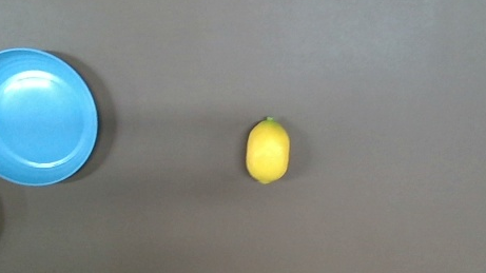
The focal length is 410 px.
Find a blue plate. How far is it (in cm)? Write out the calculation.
Location: (28, 117)
Edges: (28, 49), (28, 184)
Size in pixels = 184 - 49 = 135 px
Physical size: about 19.8 cm
Depth = focal length * physical size / size in pixels = 410 * 19.8 / 135 = 60.1 cm
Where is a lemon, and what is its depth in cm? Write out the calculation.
Location: (268, 148)
Edges: (265, 184), (270, 118)
Size in pixels = sqrt((270 - 265)^2 + (184 - 118)^2) = 66 px
Physical size: about 9.0 cm
Depth = focal length * physical size / size in pixels = 410 * 9.0 / 66 = 55.9 cm
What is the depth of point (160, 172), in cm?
61.3
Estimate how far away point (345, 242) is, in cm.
62.6
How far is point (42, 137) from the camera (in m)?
0.597
